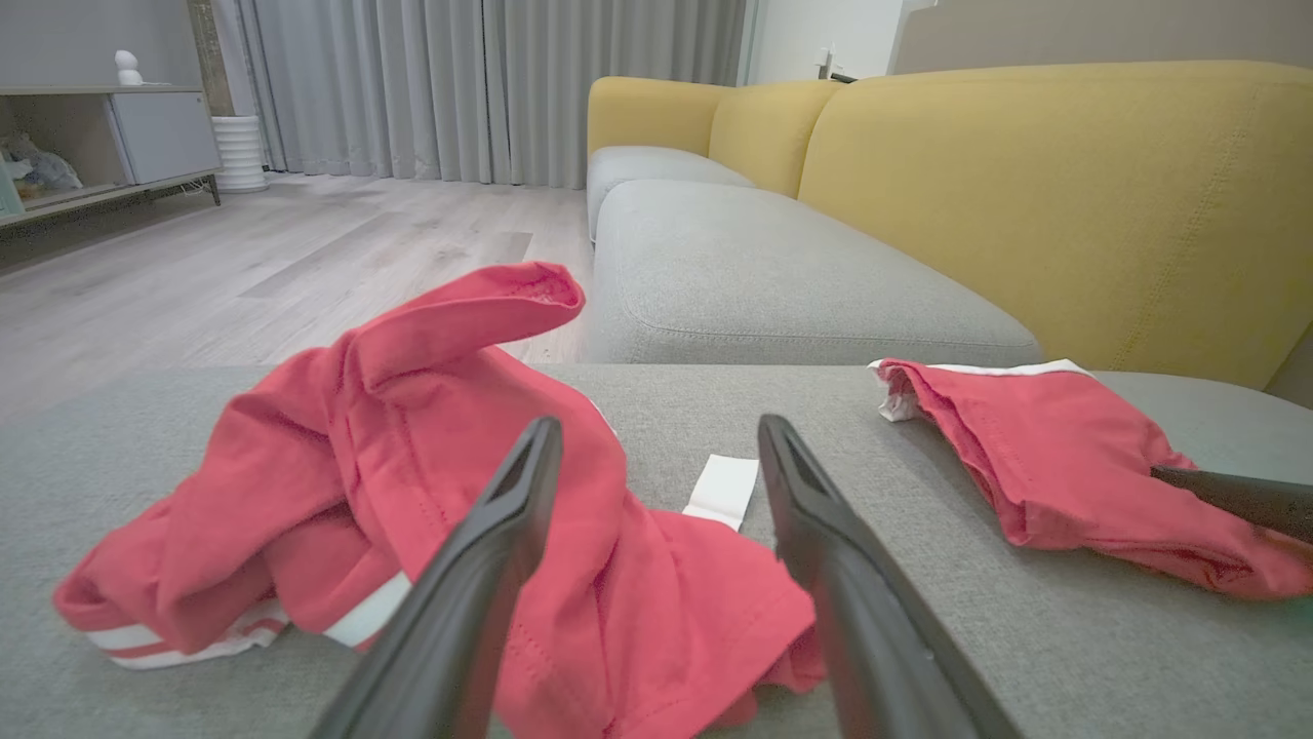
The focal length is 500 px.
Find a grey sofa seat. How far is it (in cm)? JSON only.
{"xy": [741, 280], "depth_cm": 62.3}
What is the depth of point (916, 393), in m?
0.297
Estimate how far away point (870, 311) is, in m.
0.598
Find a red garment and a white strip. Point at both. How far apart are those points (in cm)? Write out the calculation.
Red garment: at (357, 450), depth: about 15.0 cm
White strip: at (722, 491), depth: about 22.9 cm
Gap across the image: about 12.3 cm
Depth gap = 22.9 - 15.0 = 7.9 cm
Straight-line distance = sqrt(gap across the image^2 + depth gap^2) = sqrt(12.3^2 + 7.9^2) = 14.6 cm
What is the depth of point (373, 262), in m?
1.675
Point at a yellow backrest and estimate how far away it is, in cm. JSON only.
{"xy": [1091, 186], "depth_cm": 63.0}
